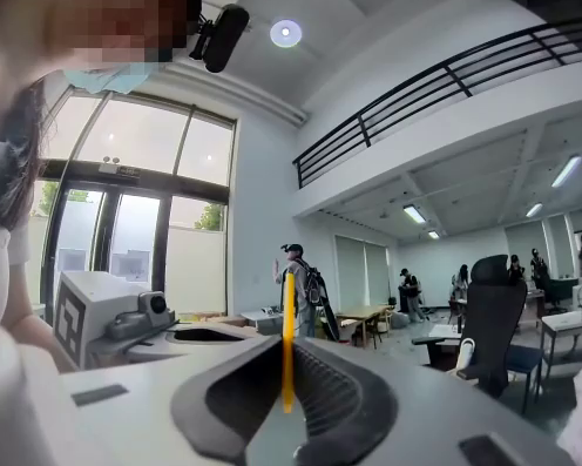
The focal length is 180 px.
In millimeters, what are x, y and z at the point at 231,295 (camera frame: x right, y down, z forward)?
(-891, 915, 2467)

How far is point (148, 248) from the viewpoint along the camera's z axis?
6.949 ft

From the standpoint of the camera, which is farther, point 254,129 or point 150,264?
point 254,129

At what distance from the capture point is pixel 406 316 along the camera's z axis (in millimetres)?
4020

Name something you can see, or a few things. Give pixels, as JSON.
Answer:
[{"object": "knife", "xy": [286, 340]}]

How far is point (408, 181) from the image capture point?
2342 millimetres

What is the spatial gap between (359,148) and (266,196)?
1.795 meters

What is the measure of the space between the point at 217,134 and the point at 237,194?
1.500m

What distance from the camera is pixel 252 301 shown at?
2.601 m

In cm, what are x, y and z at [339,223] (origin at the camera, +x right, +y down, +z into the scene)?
(122.9, -25.0, 440.8)

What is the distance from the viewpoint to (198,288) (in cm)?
241.7

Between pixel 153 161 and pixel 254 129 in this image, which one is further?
pixel 254 129

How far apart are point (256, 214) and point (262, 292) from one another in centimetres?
133.4

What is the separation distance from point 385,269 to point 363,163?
4610 millimetres

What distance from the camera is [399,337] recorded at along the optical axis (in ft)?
10.496

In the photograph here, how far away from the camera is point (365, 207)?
3691mm

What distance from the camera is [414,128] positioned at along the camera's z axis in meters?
1.739

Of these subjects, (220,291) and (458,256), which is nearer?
(220,291)
